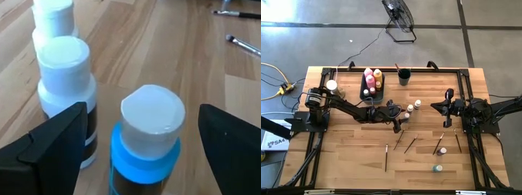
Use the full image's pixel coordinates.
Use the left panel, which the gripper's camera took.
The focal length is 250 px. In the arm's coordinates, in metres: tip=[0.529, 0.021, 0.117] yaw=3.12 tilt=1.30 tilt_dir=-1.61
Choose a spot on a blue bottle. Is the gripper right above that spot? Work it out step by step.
Blue bottle: pixel (144, 146)
Going straight down, the gripper lands at: (144, 118)
Offset right in the image ≈ 0.000 m
Offset up in the image ≈ -0.012 m
Image right, in the arm's axes = (cos(yaw), sin(yaw)) = (cos(3.12), sin(3.12)) = (-1.000, 0.022)
Image up, in the arm's axes = (-sin(yaw), cos(yaw)) = (-0.022, -1.000)
Move = offset right × image right + offset up × image up = 0.000 × (-1.000, 0.022) + (-0.012) × (-0.022, -1.000) = (0.000, 0.012) m
Goal = tip + move = (0.529, 0.021) + (0.000, 0.012) = (0.529, 0.033) m
Length of the move = √(0.000² + 0.012²) = 0.012 m
Lined up (within 0.02 m)? 0.012 < 0.02, so yes
